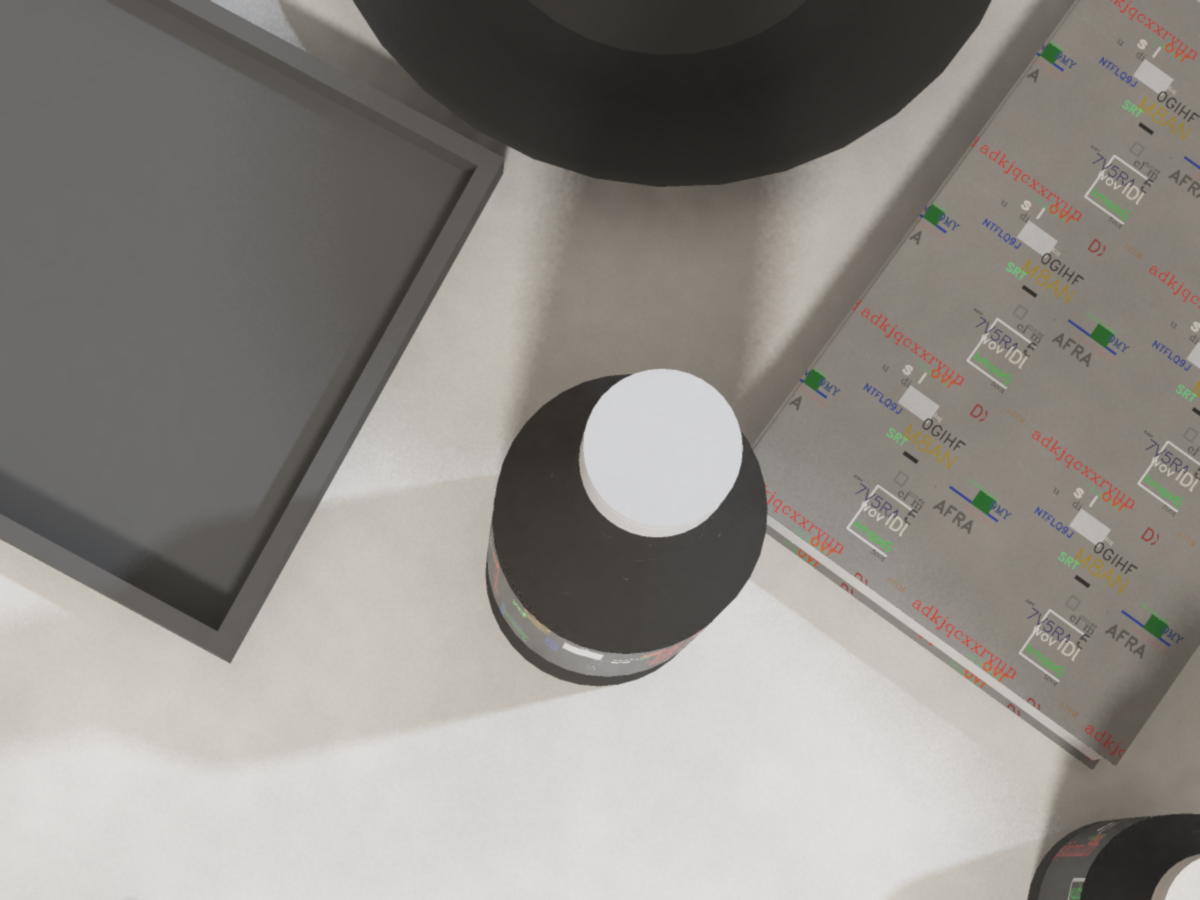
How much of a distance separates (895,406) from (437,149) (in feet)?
0.458

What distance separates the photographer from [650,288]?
2.606 ft

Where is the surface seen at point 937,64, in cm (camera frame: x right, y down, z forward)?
(8.9, -10.2, 78.2)

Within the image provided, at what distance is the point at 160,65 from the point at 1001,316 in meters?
0.234

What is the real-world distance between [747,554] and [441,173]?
0.198 meters

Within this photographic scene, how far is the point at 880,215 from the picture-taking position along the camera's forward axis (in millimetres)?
801

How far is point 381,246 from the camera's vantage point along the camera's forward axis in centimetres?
78.9

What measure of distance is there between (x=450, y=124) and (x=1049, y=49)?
161 mm

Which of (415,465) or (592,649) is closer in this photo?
(592,649)

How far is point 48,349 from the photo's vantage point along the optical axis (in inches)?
30.72

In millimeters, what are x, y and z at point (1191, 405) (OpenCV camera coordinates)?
(154, -12, 769)

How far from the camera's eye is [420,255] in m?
0.789

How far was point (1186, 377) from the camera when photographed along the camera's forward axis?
2.527 feet

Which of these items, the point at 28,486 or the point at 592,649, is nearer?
the point at 592,649

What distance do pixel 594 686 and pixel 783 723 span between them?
0.167ft

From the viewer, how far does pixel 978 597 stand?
0.759 m

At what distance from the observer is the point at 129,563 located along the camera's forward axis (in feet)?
2.537

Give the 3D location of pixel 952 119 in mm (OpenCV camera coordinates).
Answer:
(96, -90, 806)

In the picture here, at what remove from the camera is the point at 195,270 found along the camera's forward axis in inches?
30.92

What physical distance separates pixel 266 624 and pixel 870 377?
171mm
